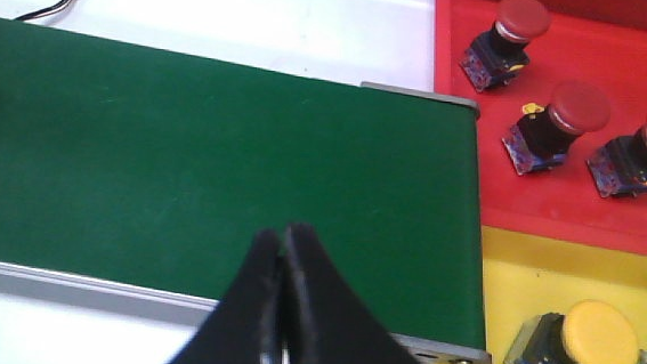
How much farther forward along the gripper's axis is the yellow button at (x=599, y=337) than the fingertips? 13.0 cm
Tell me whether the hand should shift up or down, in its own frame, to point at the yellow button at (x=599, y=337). down
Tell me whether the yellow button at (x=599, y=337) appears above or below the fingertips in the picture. below
